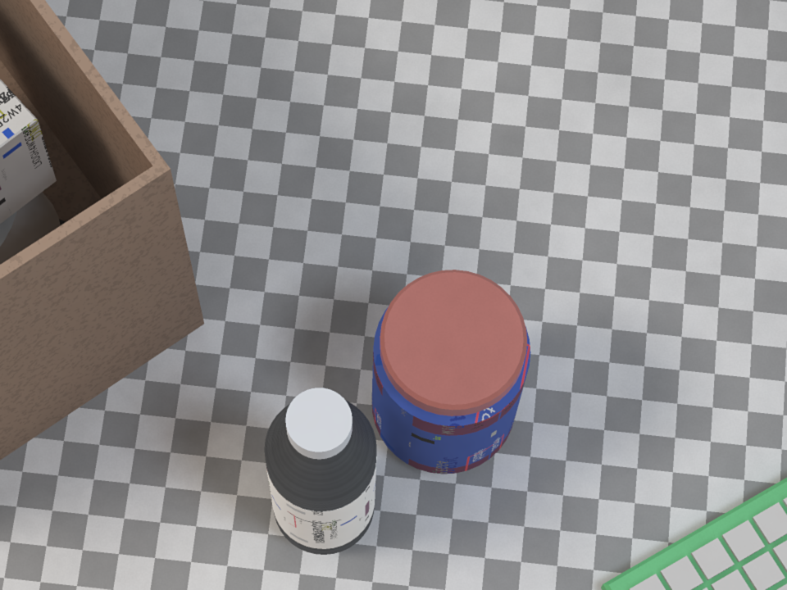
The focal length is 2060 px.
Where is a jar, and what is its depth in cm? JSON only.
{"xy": [448, 371], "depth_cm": 98.8}
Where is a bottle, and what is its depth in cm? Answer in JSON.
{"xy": [321, 471], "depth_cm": 95.2}
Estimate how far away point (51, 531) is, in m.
1.082
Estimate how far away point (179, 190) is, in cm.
114.6
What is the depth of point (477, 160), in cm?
115.5
